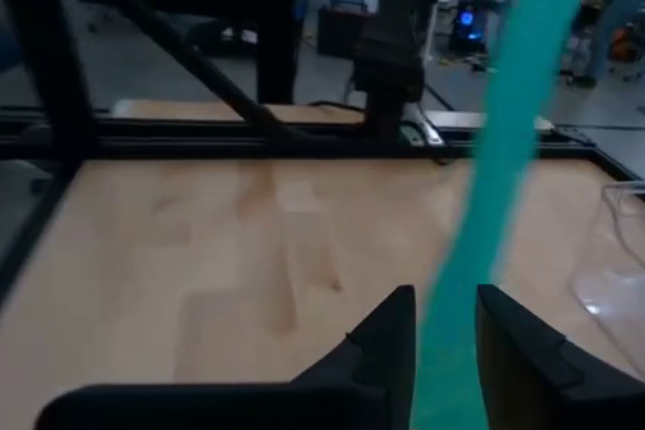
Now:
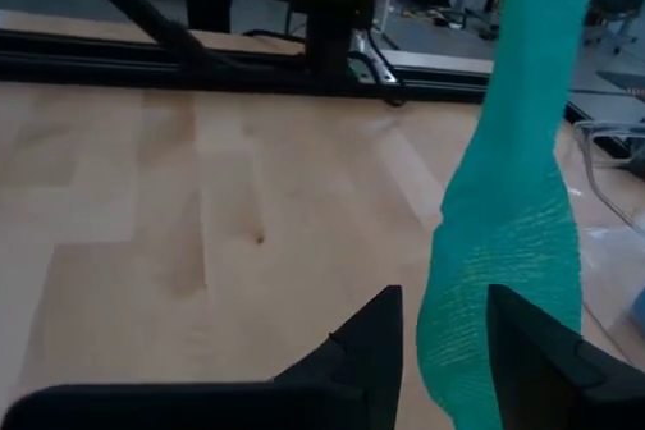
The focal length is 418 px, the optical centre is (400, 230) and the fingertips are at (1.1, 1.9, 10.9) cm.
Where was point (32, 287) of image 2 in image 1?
[172, 328]
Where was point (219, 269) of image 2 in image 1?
[307, 313]
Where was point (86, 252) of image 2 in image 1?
[206, 300]
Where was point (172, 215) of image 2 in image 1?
[266, 268]
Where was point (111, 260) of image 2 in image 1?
[225, 306]
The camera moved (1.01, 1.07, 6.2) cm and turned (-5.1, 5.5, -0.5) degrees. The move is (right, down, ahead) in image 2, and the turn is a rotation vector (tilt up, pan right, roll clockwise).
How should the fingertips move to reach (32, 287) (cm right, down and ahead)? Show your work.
Same point in image 1: (172, 328)
Lens distortion: small
Corrected for the turn = (172, 328) rotated by (5.1, -5.5, 0.5) degrees = (121, 292)
Parallax in x = 121 - 32 = 89 px
Pixels from centre = 121 - 400 = -279 px
Depth = (focal length * move right - pixels from centre * move ahead) / parallax = (418 * 1.01 - (-279) * 6.2) / 89 = (422.18 - (-1729.8)) / 89 = 2151.98 / 89 = 24.2 cm
Right of the camera: about -21.6 cm
Down from the camera: about 3.3 cm
Offset = (right, down, depth) - fingertips = (-21.6, 3.3, 24.2) - (1.1, 1.9, 10.9) = (-22.7, 1.4, 13.3) cm
If I closed now, would that point be between the fingertips? no
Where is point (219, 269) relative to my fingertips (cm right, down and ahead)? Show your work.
Same point in image 1: (307, 313)
Lens distortion: small
Corrected for the turn = (307, 313) rotated by (5.1, -5.5, 0.5) degrees = (265, 276)
Parallax in x = 265 - 219 = 46 px
Pixels from centre = 265 - 400 = -135 px
Depth = (focal length * move right - pixels from centre * move ahead) / parallax = (418 * 1.01 - (-135) * 6.2) / 46 = (422.18 - (-837)) / 46 = 1259.18 / 46 = 27.4 cm
Right of the camera = (x - centre x) * depth / focal length = (219 - 400) * 27.4 / 418 = -11.9 cm
Down from the camera = (y - centre y) * depth / focal length = (269 - 230) * 27.4 / 418 = 2.6 cm
Offset = (right, down, depth) - fingertips = (-11.9, 2.6, 27.4) - (1.1, 1.9, 10.9) = (-13.0, 0.7, 16.5) cm
If I closed now, would that point be between the fingertips? no
